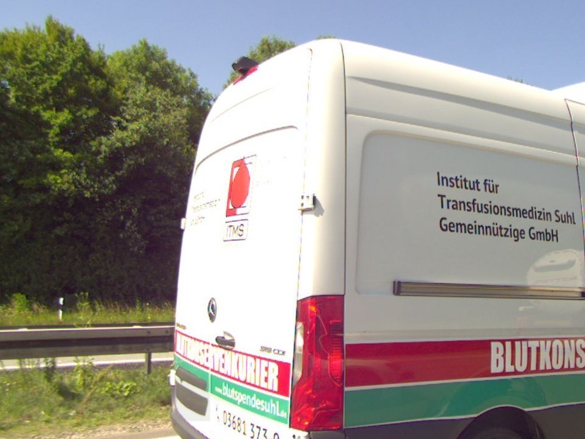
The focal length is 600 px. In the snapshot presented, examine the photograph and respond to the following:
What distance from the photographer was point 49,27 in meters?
2.28

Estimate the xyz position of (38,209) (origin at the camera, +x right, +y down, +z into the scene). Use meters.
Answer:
(-11.51, -0.37, 27.76)

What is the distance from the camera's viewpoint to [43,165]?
1080 inches

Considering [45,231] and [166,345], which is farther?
[45,231]

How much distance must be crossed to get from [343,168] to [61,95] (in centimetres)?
116

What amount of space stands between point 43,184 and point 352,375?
2827cm

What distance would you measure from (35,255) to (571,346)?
88.7ft

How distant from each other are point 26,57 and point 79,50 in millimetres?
189

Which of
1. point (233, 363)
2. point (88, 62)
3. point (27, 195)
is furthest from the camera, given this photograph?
point (27, 195)

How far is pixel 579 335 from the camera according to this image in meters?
3.56

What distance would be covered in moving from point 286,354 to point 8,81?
4.74 ft

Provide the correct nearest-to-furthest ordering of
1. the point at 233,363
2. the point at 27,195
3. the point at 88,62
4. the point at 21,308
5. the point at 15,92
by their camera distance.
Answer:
the point at 15,92 < the point at 88,62 < the point at 233,363 < the point at 21,308 < the point at 27,195

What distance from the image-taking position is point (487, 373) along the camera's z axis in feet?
10.1

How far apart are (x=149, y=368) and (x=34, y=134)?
91.8ft

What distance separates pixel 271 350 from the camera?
251cm

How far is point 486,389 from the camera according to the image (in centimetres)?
301

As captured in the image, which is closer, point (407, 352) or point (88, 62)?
point (88, 62)

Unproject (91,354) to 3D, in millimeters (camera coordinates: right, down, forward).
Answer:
(-730, 473, 2183)

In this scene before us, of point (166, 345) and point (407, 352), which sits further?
point (407, 352)

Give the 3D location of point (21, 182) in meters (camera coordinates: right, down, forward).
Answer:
(-12.31, -1.55, 27.95)

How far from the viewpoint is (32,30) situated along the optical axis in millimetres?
2244

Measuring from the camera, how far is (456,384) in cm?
304

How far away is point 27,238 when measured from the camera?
1070 inches
